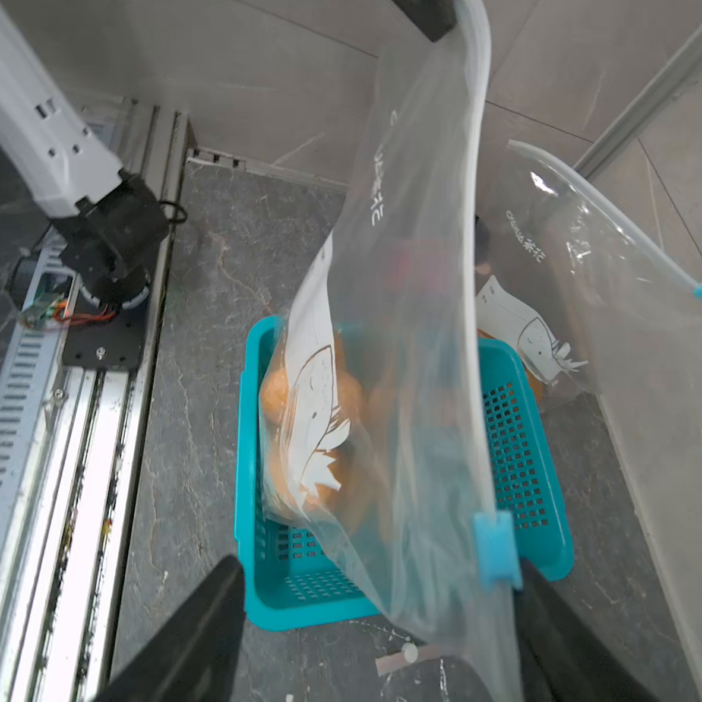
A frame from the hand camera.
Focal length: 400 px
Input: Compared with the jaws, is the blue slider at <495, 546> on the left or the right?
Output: Confirmed: right.
